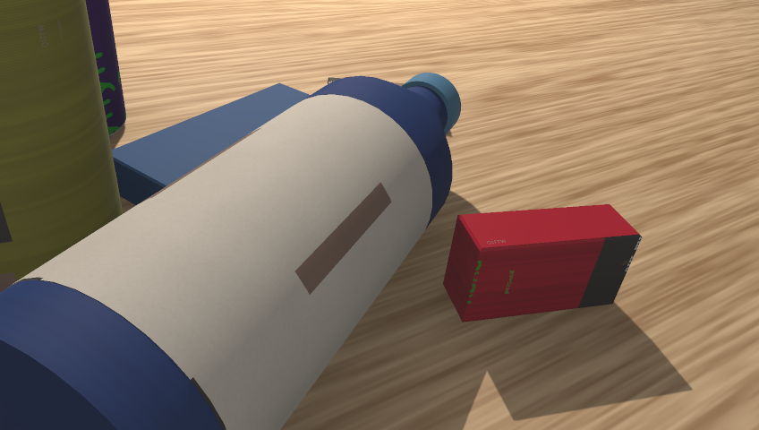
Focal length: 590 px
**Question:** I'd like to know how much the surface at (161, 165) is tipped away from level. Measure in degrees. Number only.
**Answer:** 0

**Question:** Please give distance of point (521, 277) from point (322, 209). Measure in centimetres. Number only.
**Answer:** 8.3

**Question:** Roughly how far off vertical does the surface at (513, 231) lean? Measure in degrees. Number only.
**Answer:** 90

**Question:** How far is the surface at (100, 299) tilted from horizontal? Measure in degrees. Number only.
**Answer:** 7

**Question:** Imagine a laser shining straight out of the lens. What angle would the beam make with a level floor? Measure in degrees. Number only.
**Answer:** 35

